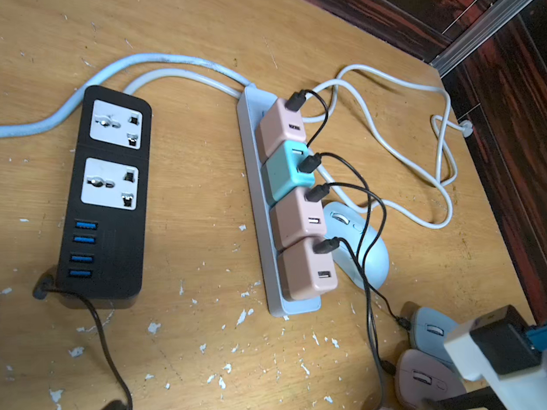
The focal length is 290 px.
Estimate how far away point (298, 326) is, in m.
0.285
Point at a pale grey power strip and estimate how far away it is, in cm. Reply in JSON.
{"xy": [256, 102], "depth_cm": 31.1}
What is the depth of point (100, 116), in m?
0.221
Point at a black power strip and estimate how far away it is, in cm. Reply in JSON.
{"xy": [102, 251], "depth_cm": 19.4}
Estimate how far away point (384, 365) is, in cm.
31.7
